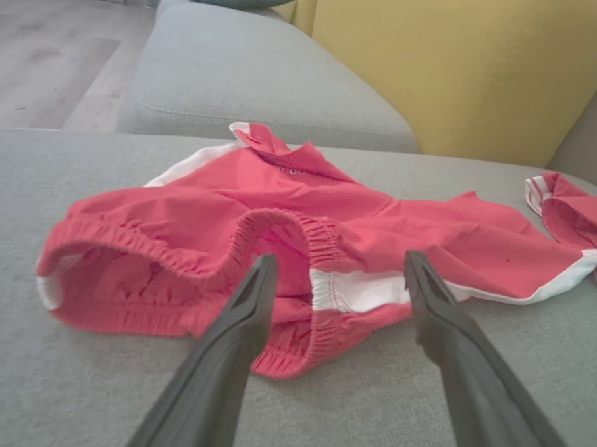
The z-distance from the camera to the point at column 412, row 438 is 14.9 centimetres.
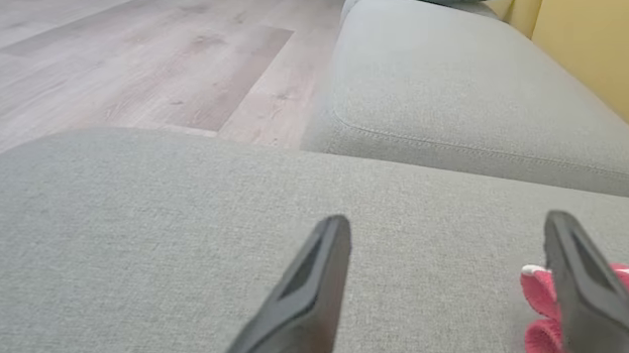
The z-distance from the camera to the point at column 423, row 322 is 27.7 centimetres.
